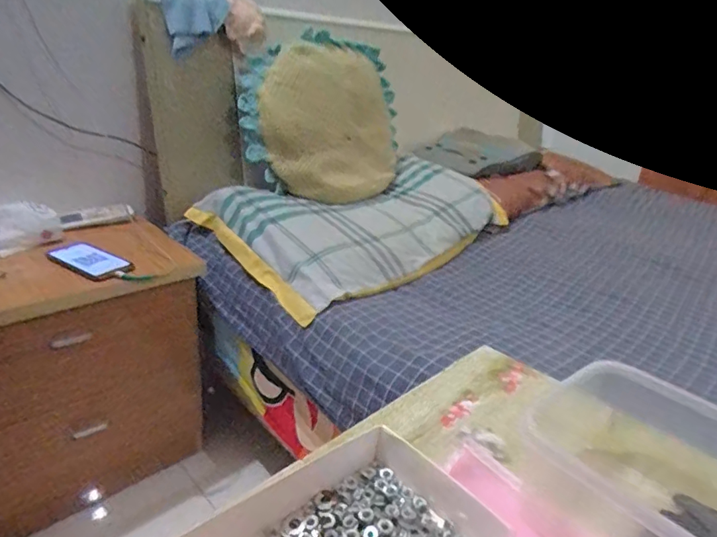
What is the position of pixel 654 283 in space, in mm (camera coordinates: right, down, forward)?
(660, 33, 1095)

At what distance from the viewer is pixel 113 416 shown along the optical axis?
2.721 ft

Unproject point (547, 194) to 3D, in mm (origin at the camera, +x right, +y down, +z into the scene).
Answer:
(583, -230, 1517)

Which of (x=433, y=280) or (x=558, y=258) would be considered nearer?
(x=433, y=280)

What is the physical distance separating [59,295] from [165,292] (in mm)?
160

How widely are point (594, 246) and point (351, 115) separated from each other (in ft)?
2.283

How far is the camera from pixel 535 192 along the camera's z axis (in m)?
1.489

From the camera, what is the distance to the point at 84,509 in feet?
2.817

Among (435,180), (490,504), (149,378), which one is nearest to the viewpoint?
(490,504)

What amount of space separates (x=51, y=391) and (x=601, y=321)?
0.956 meters

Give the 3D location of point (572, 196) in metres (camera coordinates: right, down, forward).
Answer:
(0.682, -0.231, 1.566)

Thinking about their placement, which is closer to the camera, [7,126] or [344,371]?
[344,371]

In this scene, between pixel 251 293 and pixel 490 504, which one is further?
pixel 251 293

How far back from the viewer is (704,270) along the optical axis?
46.92 inches

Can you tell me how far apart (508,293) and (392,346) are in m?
0.368

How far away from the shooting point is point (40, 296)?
73.9cm

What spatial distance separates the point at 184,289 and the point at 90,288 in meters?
0.150

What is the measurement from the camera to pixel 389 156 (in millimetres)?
1377

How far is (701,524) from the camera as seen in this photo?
0.388m

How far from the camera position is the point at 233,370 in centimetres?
88.6

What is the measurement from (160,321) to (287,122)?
57.9 centimetres

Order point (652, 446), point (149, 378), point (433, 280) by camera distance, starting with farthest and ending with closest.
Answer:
point (433, 280)
point (149, 378)
point (652, 446)

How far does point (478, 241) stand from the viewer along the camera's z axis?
1.222 m
